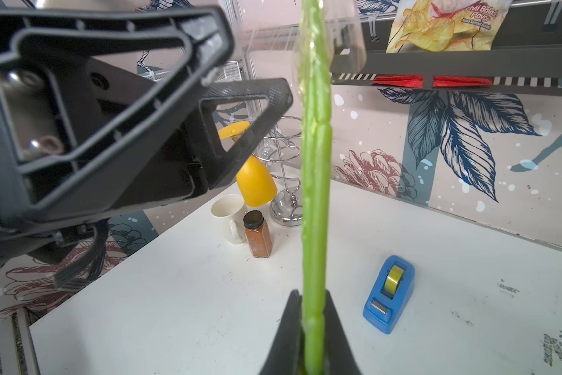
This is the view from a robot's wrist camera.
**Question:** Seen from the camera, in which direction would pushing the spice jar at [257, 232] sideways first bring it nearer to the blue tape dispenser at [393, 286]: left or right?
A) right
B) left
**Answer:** A

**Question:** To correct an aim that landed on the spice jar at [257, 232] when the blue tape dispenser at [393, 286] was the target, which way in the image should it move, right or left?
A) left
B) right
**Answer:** B

